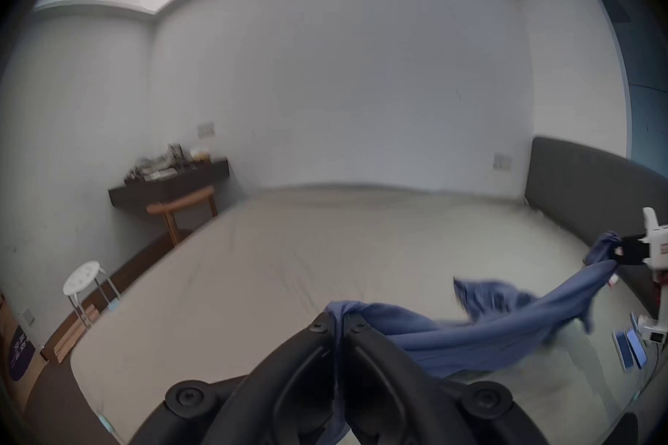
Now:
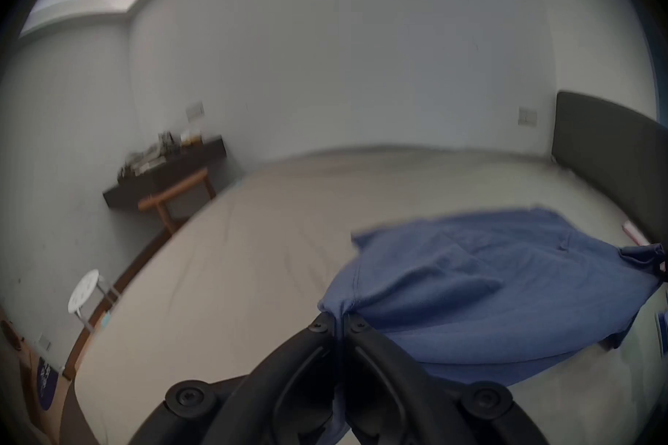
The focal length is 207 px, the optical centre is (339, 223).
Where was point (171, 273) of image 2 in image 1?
[182, 271]
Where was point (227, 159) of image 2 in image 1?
[230, 181]
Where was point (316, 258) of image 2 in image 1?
[305, 271]
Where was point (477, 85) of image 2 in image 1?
[458, 135]
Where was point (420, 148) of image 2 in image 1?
[402, 188]
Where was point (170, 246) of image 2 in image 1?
[179, 249]
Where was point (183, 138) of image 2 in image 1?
[193, 154]
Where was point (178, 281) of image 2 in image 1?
[189, 278]
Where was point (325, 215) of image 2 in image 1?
[314, 240]
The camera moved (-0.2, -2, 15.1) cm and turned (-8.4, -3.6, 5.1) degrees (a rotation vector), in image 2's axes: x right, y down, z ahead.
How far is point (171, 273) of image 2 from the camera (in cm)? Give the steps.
In image 1: (182, 271)
Lens distortion: too large to triangulate
Estimated depth ≈ 44.5 cm
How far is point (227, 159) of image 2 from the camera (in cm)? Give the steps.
In image 1: (230, 181)
Lens distortion: too large to triangulate
Estimated depth ≈ 129.0 cm
